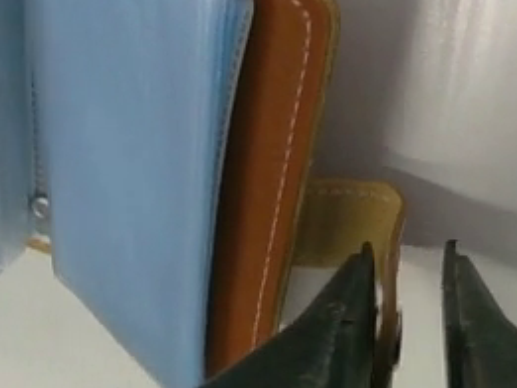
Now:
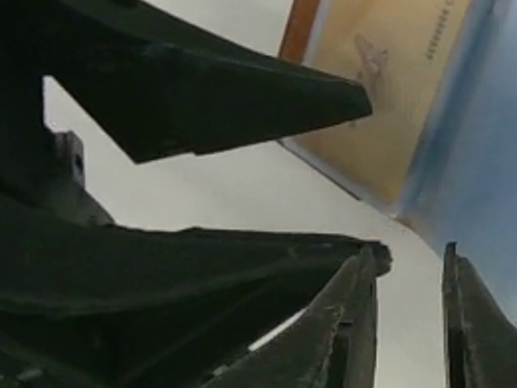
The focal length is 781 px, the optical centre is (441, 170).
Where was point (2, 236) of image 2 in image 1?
out of view
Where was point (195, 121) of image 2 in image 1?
out of view
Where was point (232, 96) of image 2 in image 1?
out of view
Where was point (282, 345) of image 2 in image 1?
on the gripper
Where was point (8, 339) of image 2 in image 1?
moved
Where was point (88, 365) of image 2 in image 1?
out of view
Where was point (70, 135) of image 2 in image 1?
out of view
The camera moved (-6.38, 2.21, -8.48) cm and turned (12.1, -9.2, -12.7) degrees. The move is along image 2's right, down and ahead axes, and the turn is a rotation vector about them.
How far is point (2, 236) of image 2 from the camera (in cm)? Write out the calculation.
Same point in image 1: out of view, so can't triangulate
Estimated depth ≈ 14.2 cm
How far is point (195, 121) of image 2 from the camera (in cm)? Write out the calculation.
Same point in image 1: out of view, so can't triangulate
Estimated depth ≈ 23.3 cm
